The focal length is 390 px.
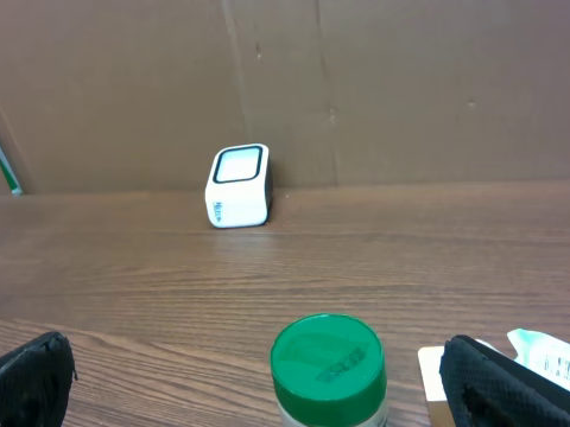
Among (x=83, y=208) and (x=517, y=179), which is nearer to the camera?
(x=517, y=179)

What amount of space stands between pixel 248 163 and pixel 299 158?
4.13 inches

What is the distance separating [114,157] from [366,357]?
73.8 centimetres

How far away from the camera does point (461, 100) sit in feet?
1.742

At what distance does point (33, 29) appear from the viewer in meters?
0.717

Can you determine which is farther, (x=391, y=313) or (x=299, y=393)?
(x=391, y=313)

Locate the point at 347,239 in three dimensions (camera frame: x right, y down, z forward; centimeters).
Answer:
(7.7, 3.2, 49.0)

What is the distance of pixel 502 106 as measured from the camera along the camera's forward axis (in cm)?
51.9

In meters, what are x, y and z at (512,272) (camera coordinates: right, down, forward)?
(0.220, 0.057, 0.387)

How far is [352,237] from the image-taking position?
49.1 cm

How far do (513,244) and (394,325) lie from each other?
0.179 meters

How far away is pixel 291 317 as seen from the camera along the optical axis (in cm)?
37.7

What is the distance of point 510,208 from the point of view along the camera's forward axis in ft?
1.621

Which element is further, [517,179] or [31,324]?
[517,179]

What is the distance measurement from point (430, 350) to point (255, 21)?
49.4cm

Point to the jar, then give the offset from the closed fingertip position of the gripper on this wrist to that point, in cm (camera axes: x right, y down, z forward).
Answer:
(325, 361), offset (2.9, 4.9, 12.5)

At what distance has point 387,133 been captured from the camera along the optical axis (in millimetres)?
581

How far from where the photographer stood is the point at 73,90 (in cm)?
75.5
